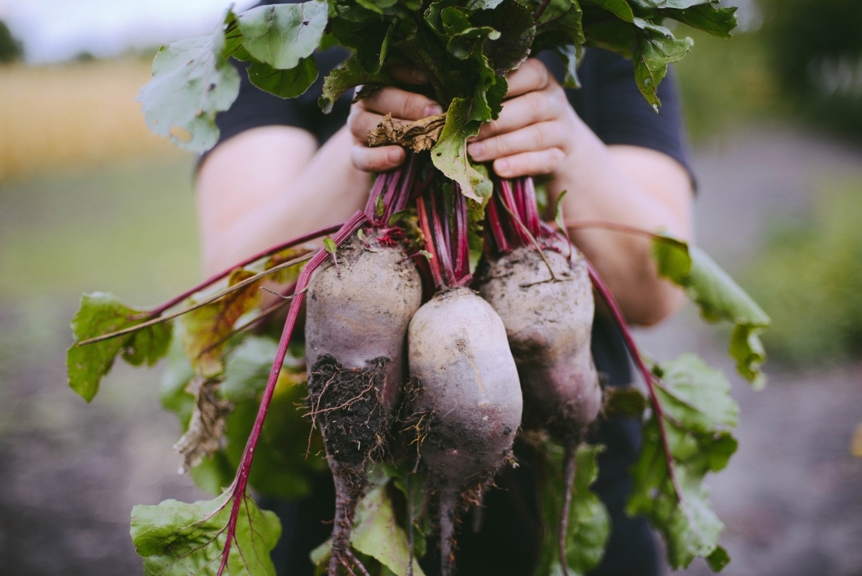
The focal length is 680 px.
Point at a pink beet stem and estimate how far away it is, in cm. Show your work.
Location: (245, 263)
Endpoints: (146, 313), (345, 224)
Apparent span = √((345 - 146)² + (313 - 224)²) = 218 px
True span ≈ 14.5 cm
Depth = focal length · true span / apparent span = 680 · 14.5 / 218 = 45.2 cm
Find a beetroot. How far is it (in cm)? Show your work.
Location: (548, 334)
Endpoints: (527, 246), (572, 437)
Apparent span = √((572 - 527)² + (437 - 246)²) = 196 px
True span ≈ 13.3 cm
Depth = focal length · true span / apparent span = 680 · 13.3 / 196 = 46.1 cm
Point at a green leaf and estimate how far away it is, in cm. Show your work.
Location: (689, 459)
Endpoints: (677, 567), (694, 355)
Apparent span = √((694 - 677)² + (567 - 355)²) = 213 px
True span ≈ 17.6 cm
Depth = focal length · true span / apparent span = 680 · 17.6 / 213 = 56.2 cm
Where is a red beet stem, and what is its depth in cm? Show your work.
Location: (639, 367)
Endpoints: (585, 258), (681, 503)
Apparent span = √((681 - 585)² + (503 - 258)²) = 263 px
True span ≈ 19.4 cm
Depth = focal length · true span / apparent span = 680 · 19.4 / 263 = 50.2 cm
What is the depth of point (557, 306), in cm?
44.9
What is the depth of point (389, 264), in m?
0.435
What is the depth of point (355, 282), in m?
0.427
